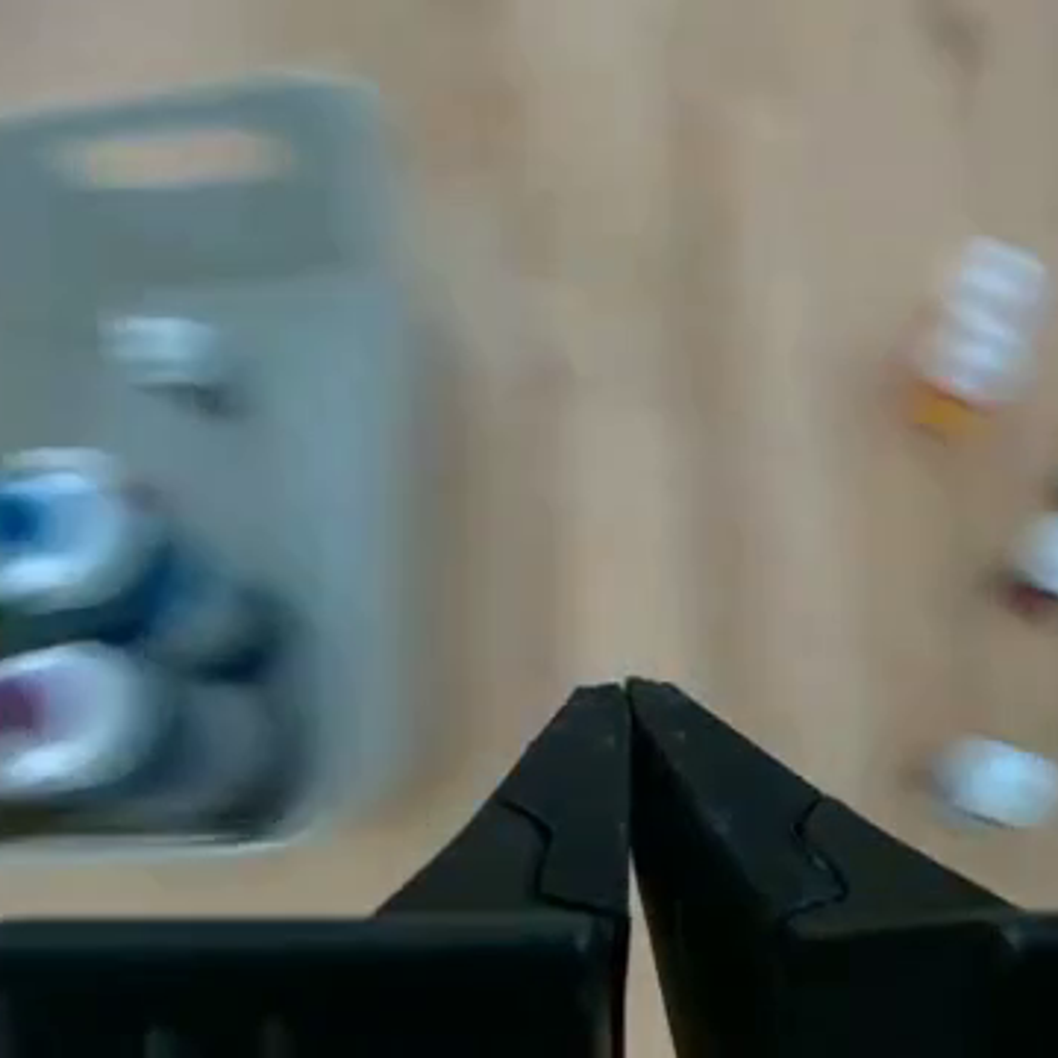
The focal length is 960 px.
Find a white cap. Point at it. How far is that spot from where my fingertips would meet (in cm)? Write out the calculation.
Where the fingertips would meet: pixel (616, 706), depth ≈ 11.0 cm
White cap: pixel (1000, 783), depth ≈ 24.5 cm
Ahead = object depth − fingertip depth = 24.5 − 11.0 = 13.5 cm
Right of the fingertips ≈ 11.2 cm
Down from the fingertips ≈ 4.4 cm
Total distance = √(ahead² + right² + down²) = √(13.5² + 11.2² + 4.4²) = 18.1 cm
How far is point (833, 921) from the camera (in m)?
0.06
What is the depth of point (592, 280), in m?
0.31
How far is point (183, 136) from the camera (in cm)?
27.8
